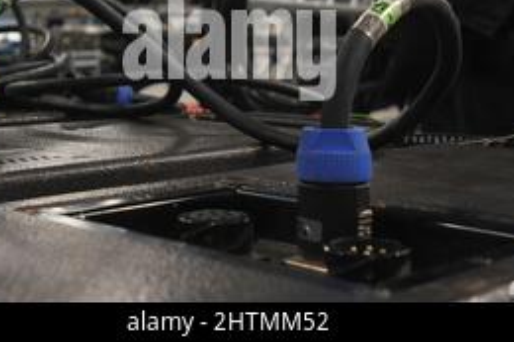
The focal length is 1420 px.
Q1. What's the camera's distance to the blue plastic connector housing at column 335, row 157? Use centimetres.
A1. About 57.8 cm.

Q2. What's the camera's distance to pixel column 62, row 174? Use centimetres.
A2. About 71.2 cm.

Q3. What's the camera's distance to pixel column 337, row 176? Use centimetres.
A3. About 57.8 cm.

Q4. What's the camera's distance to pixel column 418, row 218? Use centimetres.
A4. About 63.1 cm.

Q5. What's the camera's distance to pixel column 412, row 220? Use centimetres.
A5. About 63.2 cm.

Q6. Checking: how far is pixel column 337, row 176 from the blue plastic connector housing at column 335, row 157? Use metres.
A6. About 0.008 m.

